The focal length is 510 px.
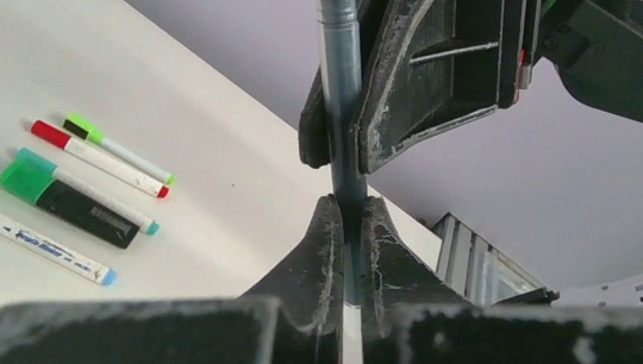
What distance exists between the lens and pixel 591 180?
64.2cm

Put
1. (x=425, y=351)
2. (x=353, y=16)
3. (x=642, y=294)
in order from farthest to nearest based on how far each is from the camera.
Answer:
(x=642, y=294) > (x=353, y=16) > (x=425, y=351)

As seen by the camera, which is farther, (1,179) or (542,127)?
(542,127)

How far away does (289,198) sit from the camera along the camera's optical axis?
57.1cm

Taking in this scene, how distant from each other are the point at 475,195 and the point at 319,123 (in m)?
0.611

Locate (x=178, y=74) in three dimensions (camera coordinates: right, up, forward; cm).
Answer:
(-17.0, 12.9, 61.7)

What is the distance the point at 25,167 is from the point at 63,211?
1.81 inches

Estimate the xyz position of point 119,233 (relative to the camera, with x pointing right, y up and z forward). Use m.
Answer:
(-0.157, -0.040, 0.415)

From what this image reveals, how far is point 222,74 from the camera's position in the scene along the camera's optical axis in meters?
0.724

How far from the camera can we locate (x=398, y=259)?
98mm

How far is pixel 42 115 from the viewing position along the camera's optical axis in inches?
18.40

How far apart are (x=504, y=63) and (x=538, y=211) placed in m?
0.568

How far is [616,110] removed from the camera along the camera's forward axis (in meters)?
0.249

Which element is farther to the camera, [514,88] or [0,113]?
[0,113]

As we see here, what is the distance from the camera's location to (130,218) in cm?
43.7

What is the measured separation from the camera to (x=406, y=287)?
0.085 metres

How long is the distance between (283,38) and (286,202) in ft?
0.794

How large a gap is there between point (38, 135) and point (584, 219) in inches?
25.22

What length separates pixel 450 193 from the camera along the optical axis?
2.327 ft

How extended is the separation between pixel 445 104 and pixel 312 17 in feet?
1.700

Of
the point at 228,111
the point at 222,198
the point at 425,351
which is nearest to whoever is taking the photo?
the point at 425,351

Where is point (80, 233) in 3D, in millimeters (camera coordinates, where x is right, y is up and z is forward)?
(-184, -39, 410)

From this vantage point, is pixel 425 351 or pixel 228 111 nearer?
pixel 425 351
